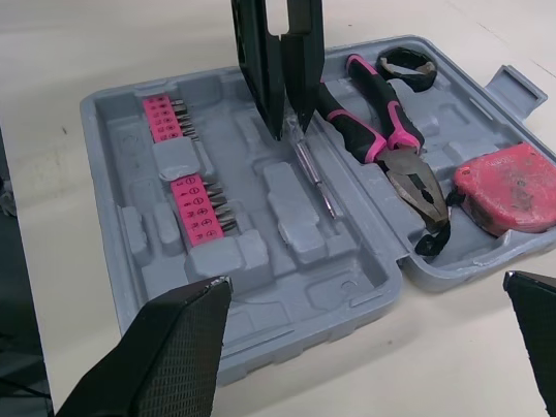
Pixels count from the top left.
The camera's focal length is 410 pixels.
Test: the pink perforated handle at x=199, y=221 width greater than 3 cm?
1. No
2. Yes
1.
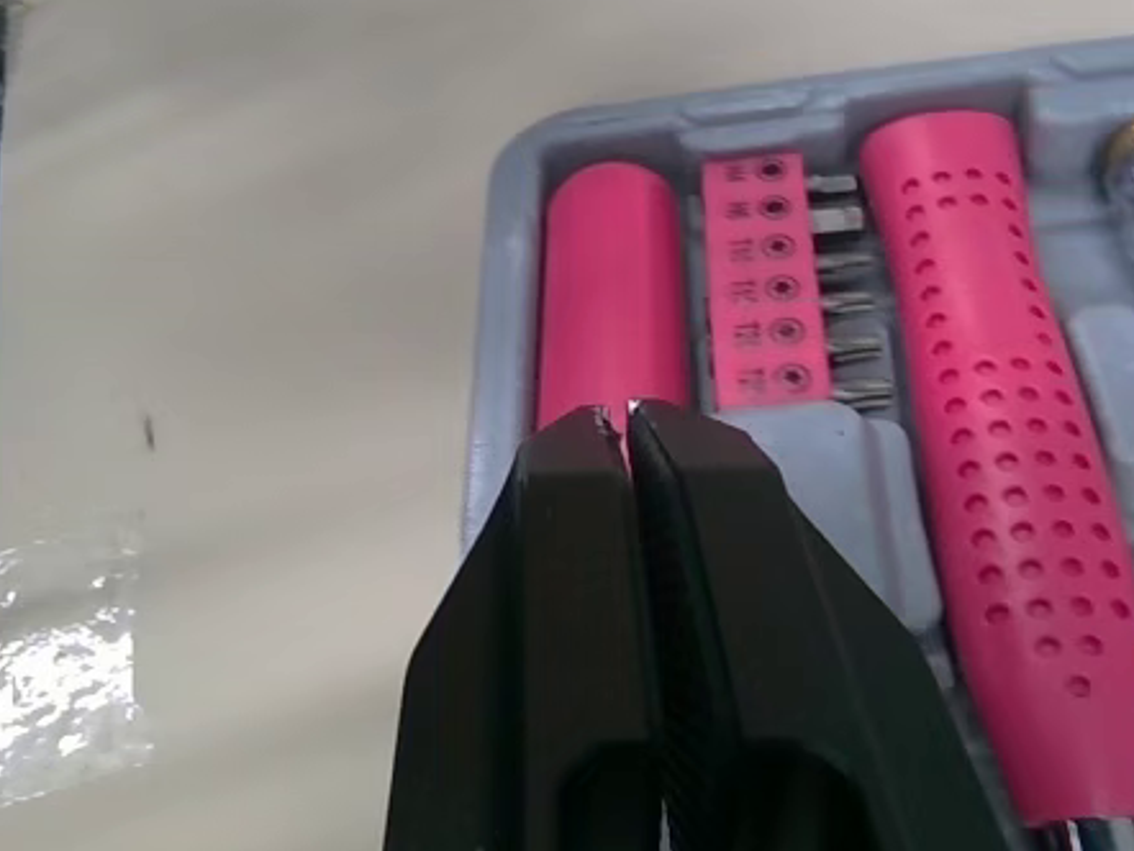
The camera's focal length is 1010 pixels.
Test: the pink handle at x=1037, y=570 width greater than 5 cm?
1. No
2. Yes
1.
